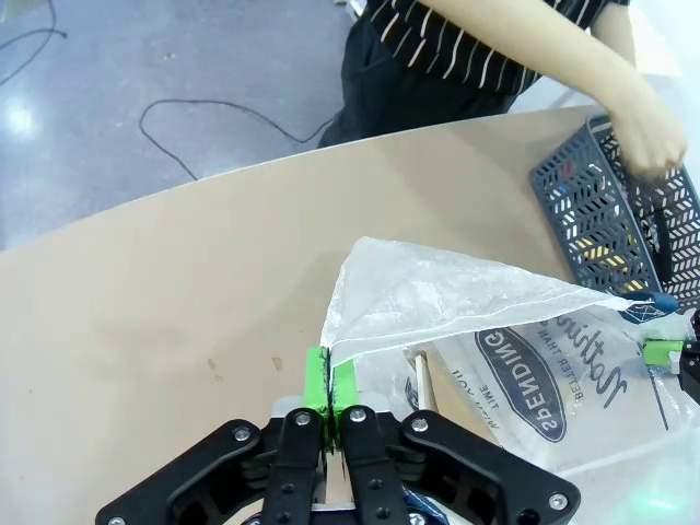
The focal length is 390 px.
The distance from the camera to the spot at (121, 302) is 31.5cm.
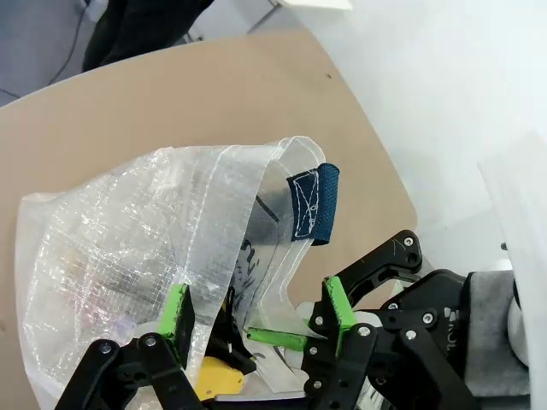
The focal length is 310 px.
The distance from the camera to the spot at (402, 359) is 9.5cm.
